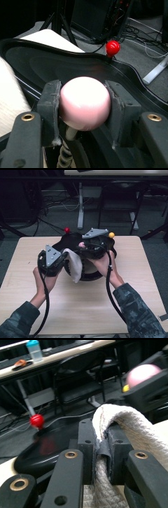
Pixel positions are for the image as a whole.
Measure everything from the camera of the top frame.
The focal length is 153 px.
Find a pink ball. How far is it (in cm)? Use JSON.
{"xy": [85, 103], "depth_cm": 8.4}
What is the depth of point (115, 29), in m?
1.742
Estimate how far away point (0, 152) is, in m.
0.066
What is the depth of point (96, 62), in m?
0.322
